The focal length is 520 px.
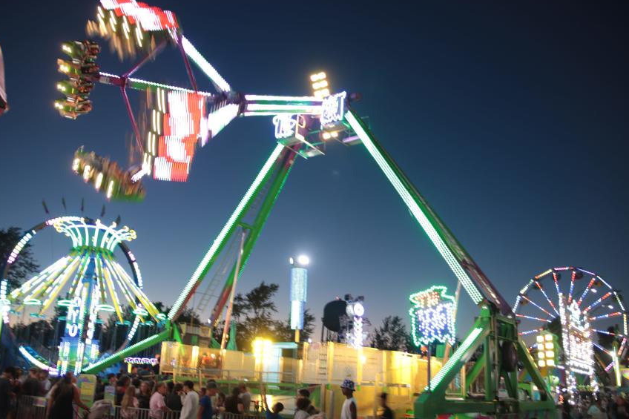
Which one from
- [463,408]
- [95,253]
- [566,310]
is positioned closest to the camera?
[463,408]

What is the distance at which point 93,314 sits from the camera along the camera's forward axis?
112 ft

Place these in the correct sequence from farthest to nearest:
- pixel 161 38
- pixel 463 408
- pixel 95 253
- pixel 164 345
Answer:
pixel 95 253
pixel 164 345
pixel 161 38
pixel 463 408

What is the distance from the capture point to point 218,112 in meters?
21.0

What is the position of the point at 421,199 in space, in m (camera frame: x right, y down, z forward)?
(4.31, -0.39, 21.08)

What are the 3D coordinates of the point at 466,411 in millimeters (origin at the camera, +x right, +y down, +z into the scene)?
(4434, 5921, 15227)

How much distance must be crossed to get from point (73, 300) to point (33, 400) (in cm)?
2296

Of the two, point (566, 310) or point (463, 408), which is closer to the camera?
point (463, 408)

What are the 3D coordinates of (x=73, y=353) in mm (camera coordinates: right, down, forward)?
(-14274, 8536, 30974)

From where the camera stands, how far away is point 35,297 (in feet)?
112

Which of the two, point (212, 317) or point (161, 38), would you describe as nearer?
point (161, 38)

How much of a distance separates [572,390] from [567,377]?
132cm

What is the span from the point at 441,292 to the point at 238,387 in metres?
15.3

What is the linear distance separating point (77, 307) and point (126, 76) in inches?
819

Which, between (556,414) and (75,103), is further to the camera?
(556,414)

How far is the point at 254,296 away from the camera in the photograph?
193 ft

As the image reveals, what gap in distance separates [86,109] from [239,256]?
11.9m

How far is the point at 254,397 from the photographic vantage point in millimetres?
17489

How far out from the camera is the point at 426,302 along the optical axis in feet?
84.9

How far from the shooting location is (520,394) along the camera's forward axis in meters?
20.4

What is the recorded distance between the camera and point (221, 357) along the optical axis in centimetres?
2297

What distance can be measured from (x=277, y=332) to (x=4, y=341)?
30.4m

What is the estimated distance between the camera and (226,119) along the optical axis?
21.7m
